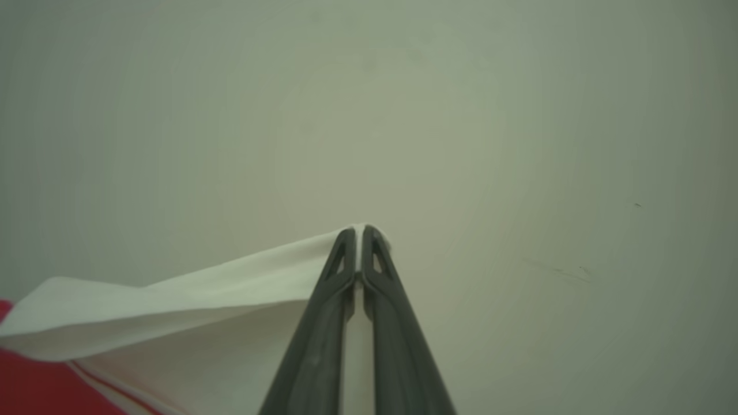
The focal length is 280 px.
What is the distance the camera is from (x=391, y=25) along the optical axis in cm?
31.7

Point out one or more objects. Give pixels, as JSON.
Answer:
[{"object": "garment", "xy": [191, 300]}]
